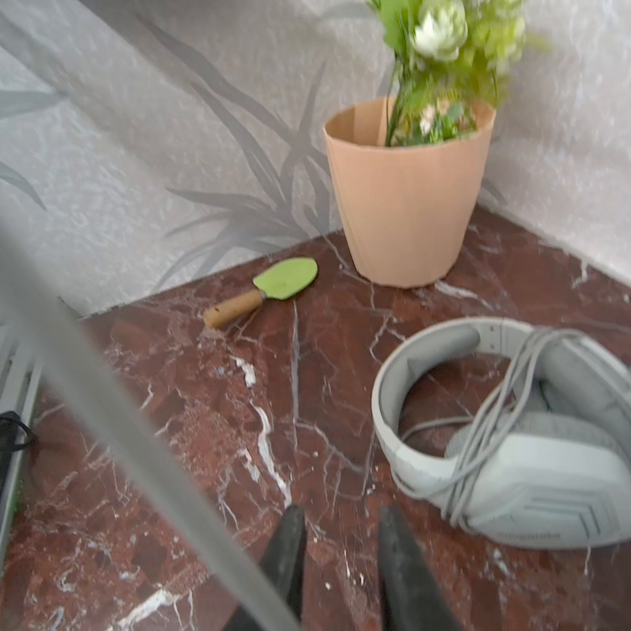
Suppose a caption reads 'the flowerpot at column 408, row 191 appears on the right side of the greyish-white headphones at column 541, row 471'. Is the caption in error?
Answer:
Yes
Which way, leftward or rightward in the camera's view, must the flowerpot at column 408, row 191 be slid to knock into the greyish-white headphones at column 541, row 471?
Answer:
Rightward
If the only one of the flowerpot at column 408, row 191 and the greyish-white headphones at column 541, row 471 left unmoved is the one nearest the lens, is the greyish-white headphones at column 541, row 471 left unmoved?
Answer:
Yes
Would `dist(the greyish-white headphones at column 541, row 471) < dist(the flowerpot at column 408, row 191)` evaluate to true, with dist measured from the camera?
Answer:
Yes
